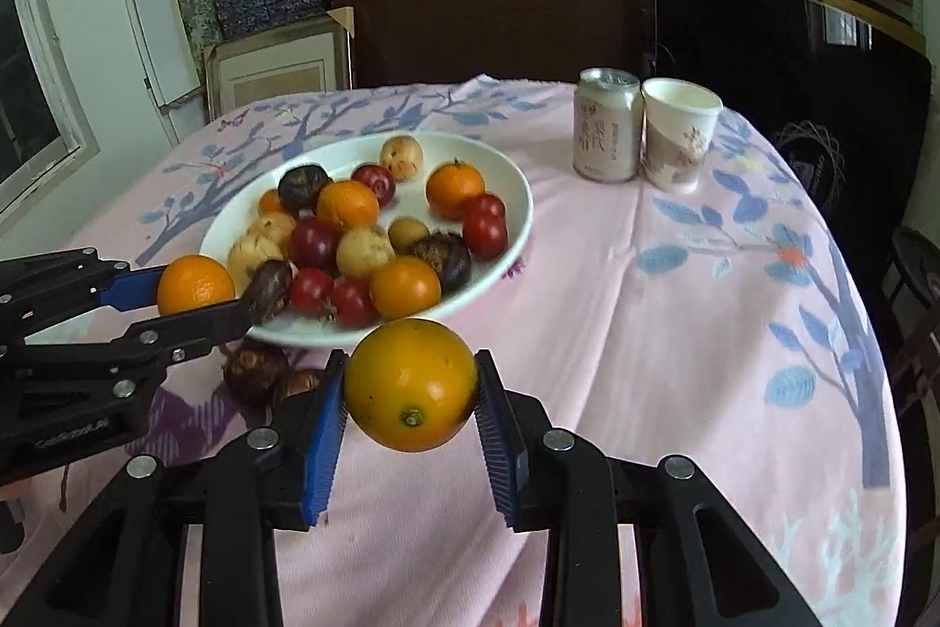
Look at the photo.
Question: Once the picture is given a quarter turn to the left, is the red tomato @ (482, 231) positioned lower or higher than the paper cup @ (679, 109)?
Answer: lower

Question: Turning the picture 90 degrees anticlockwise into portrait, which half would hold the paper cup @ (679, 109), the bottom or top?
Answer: top

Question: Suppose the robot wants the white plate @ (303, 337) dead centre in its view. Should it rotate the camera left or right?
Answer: left

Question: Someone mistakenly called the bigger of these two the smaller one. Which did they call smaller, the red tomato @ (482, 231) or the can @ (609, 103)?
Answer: the can

